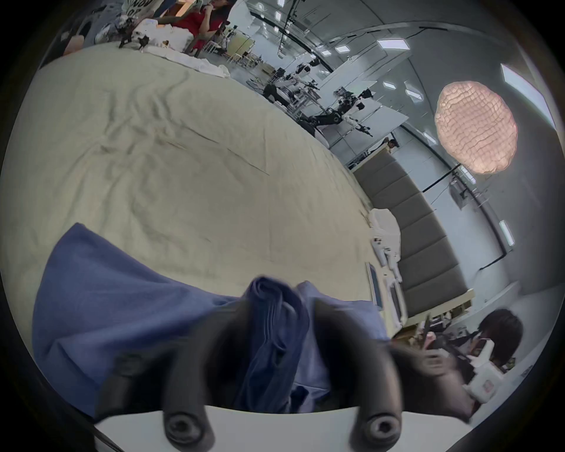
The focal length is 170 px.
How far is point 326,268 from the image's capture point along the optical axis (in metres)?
0.301

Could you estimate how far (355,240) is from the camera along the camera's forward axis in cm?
49.7

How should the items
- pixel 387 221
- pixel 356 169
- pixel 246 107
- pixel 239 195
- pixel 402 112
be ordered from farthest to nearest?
pixel 402 112 → pixel 356 169 → pixel 387 221 → pixel 246 107 → pixel 239 195

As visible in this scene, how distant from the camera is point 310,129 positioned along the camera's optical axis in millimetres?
2305

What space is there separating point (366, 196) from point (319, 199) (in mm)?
775

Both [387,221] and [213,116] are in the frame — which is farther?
[387,221]

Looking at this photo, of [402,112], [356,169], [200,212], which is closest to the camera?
[200,212]

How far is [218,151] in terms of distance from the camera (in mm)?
252

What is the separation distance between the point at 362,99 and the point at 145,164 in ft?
10.229

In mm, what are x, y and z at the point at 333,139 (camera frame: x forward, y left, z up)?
(3398, -1156, 1995)

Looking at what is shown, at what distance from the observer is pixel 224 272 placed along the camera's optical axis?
0.162m

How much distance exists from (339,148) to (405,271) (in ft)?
10.071

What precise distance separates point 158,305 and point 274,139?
19.32 inches

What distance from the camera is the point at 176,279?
0.405 ft

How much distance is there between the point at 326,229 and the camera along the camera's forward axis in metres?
0.381

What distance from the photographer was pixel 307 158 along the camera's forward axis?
0.585 m

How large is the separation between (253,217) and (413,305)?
915mm

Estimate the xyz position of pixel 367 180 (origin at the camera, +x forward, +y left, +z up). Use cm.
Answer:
(110.3, -62.1, 33.9)

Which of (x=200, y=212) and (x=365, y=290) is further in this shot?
(x=365, y=290)

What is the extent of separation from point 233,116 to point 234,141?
0.441 feet

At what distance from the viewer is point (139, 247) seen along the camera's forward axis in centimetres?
11.1

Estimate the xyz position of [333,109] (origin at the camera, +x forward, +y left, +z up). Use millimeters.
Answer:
(2225, -830, 1916)
